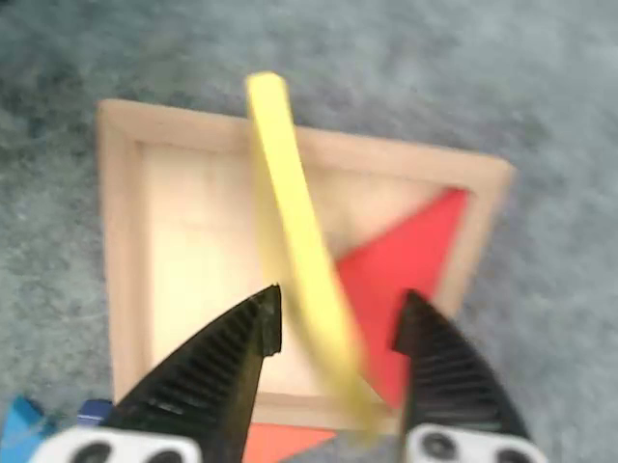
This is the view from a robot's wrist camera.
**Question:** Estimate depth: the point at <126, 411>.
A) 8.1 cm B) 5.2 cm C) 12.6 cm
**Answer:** A) 8.1 cm

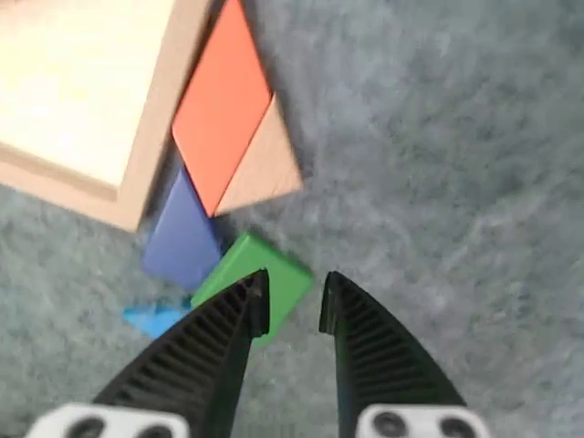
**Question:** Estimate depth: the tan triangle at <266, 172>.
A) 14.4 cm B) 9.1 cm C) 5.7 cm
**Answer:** A) 14.4 cm

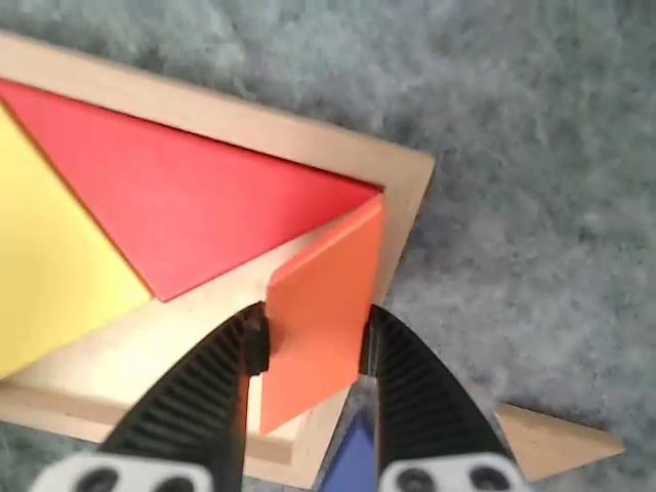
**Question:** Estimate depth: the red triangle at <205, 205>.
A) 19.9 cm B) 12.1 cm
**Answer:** B) 12.1 cm

